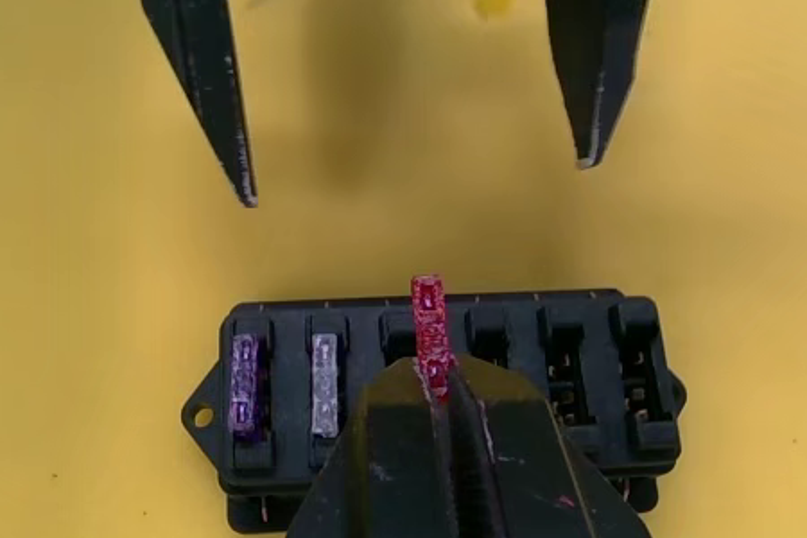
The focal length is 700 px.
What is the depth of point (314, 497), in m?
0.069
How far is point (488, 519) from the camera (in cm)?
6.6
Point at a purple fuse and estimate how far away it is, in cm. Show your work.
Pixel: (248, 345)
Endpoints: (245, 334), (245, 438)
Size in the image = 438 − 334 = 104 px
Real size ≈ 2.0 cm
Distance = focal length × real size ÷ size in the image = 700 × 2.0 ÷ 104 = 13.5 cm
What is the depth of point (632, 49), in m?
0.142
